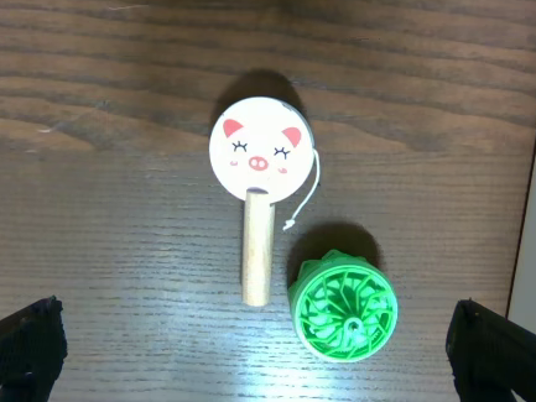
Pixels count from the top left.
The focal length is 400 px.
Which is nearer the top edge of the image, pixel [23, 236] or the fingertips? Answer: Pixel [23, 236].
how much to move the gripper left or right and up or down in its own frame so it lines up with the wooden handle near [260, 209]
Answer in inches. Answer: 0.2 inches to the right, 1.0 inches down.
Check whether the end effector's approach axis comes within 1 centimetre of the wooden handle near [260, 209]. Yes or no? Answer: No.
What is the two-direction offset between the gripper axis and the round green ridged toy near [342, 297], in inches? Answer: 1.7 inches to the right, 2.4 inches down.
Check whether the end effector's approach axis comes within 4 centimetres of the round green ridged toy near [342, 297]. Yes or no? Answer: No.
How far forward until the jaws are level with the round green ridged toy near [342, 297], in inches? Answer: 3.0 inches.
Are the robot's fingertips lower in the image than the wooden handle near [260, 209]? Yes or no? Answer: Yes.
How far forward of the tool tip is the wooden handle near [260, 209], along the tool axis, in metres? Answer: 0.095 metres.
